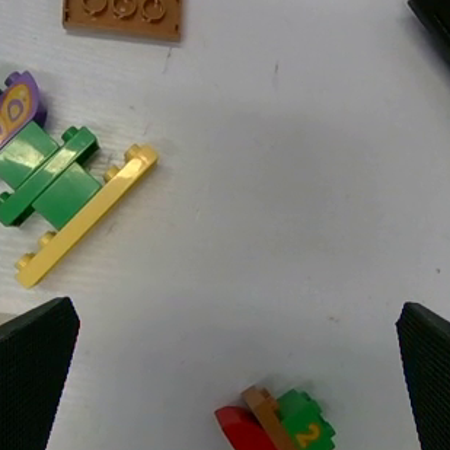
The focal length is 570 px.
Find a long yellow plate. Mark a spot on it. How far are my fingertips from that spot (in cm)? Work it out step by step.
Where the fingertips would meet: at (234, 310), depth: about 14.9 cm
Long yellow plate: at (140, 158), depth: about 29.7 cm
Forward = object depth - fingertip depth = 29.7 - 14.9 = 14.8 cm
Right of the fingertips: about -5.5 cm
Down from the fingertips: about -6.2 cm
Straight-line distance = sqrt(forward^2 + right^2 + down^2) = sqrt(14.8^2 + (-5.5)^2 + (-6.2)^2) = 17.0 cm
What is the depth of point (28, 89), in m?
0.285
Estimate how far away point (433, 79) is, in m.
0.367
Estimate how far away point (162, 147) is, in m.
0.330
